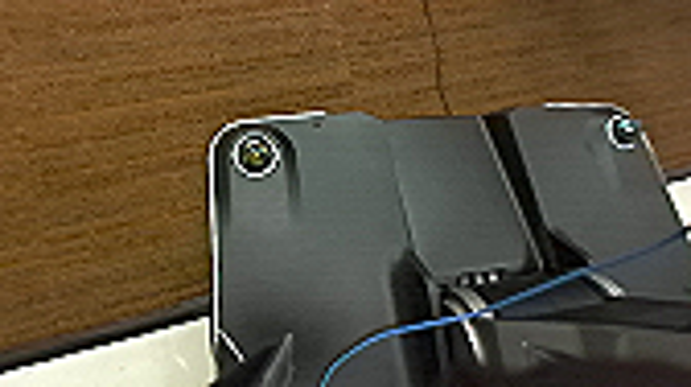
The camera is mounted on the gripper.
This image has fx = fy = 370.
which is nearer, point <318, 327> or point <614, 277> point <318, 327>
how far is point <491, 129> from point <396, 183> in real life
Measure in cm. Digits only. 21.2
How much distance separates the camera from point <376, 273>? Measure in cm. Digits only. 43.2
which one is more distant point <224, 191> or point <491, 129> point <491, 129>
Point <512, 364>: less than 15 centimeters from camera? no
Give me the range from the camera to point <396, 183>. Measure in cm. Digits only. 47.8
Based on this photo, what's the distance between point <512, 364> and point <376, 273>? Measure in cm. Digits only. 16.5
